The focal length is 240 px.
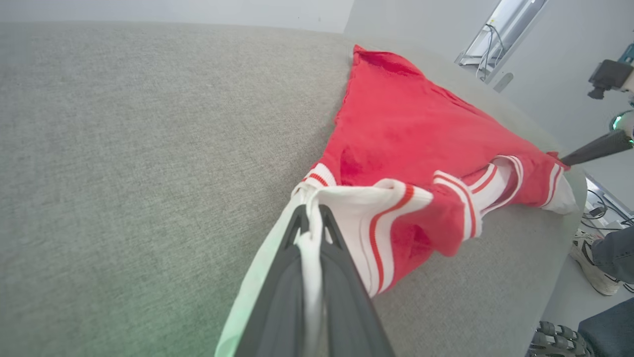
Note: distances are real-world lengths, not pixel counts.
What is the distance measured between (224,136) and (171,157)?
0.038 metres

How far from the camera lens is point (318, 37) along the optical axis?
1.181 feet

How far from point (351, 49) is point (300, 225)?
334 millimetres

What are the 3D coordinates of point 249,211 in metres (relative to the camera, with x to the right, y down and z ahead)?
(-0.039, 0.025, 0.149)

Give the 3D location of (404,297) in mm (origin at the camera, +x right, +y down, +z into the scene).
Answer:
(56, 79, 153)

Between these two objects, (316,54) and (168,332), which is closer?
(168,332)

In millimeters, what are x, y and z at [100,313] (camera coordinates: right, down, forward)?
(-92, 61, 101)

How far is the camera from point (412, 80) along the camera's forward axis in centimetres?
33.7

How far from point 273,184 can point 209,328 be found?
0.085 meters

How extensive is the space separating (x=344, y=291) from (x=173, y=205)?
115 mm

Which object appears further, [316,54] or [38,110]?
[316,54]

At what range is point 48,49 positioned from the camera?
0.194 metres

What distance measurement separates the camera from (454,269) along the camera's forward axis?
0.585ft

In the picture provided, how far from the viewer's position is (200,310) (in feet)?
0.375

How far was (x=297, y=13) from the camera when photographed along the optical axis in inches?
23.69

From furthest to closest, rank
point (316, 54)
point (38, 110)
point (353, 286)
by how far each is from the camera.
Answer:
1. point (316, 54)
2. point (38, 110)
3. point (353, 286)

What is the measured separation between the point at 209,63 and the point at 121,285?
0.197 meters

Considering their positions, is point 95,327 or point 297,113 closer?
point 95,327

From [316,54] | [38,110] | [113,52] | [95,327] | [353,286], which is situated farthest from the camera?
[316,54]

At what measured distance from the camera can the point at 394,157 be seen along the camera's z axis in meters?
0.212

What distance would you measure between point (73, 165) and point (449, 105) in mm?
378

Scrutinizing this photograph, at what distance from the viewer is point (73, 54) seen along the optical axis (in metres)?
0.196

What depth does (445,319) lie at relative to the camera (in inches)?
6.11
